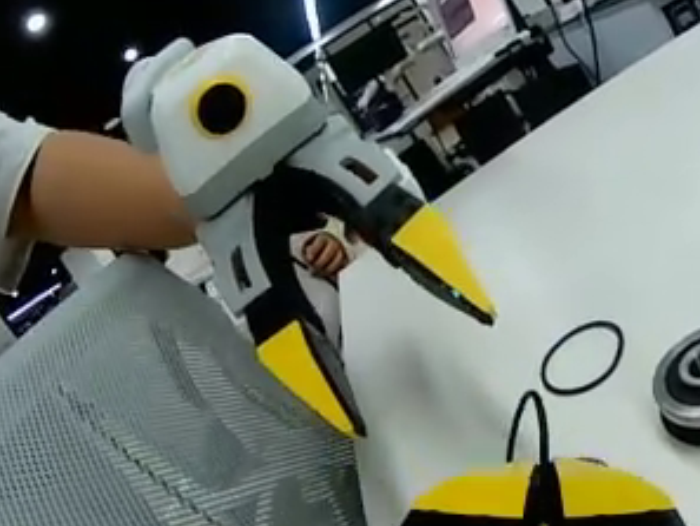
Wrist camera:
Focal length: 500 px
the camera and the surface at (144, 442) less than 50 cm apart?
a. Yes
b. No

a. Yes

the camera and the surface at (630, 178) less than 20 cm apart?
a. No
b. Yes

a. No

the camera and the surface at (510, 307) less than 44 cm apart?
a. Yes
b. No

a. Yes

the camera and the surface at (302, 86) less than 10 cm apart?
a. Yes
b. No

b. No

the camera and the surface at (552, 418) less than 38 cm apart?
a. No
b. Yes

b. Yes

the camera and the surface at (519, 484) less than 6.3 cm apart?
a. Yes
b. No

b. No

